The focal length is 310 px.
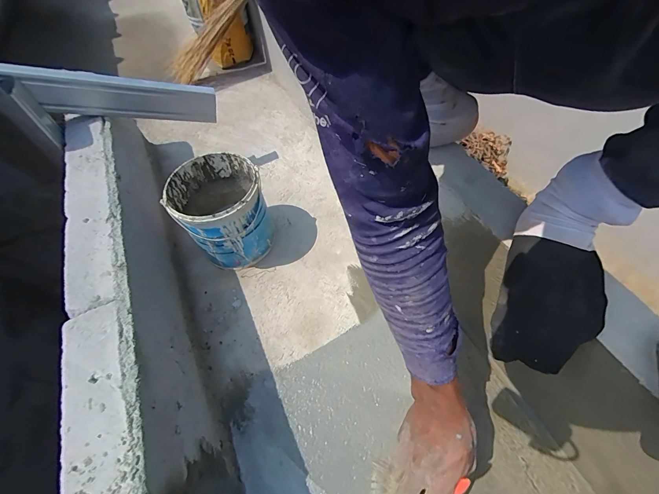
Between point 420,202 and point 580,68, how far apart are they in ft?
0.821

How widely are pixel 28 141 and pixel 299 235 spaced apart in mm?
616

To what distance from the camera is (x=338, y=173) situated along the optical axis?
28.1 cm

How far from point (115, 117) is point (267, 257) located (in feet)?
1.454

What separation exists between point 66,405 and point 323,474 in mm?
364

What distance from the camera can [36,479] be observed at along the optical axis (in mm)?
826

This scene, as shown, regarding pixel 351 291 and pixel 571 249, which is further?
pixel 351 291

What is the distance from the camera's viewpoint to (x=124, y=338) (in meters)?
0.386

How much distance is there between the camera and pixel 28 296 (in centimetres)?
100.6

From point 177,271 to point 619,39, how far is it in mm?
759

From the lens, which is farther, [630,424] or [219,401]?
[219,401]

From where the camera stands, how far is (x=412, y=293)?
1.054 feet

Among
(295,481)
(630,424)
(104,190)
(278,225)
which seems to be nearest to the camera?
(630,424)

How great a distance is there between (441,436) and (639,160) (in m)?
0.338

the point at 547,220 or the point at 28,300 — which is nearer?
the point at 547,220

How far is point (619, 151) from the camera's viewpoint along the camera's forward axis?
11.71 inches

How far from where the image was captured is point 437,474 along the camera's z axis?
34.2 centimetres

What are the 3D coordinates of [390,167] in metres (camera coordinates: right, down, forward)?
(0.050, -0.065, 0.253)

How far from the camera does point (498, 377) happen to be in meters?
0.542

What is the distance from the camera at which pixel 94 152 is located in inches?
23.05

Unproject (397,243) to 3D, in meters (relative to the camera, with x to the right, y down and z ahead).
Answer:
(0.067, -0.004, 0.302)

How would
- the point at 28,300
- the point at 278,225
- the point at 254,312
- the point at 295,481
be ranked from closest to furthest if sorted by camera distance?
the point at 295,481
the point at 254,312
the point at 278,225
the point at 28,300

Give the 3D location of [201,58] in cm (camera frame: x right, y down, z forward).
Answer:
(-42.9, -63.2, 103.1)
